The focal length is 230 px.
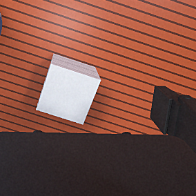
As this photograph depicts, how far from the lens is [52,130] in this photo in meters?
0.256

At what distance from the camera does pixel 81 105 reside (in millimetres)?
202

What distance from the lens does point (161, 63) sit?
24.2 cm

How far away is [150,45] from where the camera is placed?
23.4 cm

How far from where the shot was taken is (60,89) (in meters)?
0.194

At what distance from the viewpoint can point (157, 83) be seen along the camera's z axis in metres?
0.250

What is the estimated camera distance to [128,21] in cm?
22.2

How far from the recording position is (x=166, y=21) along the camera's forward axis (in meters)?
0.227
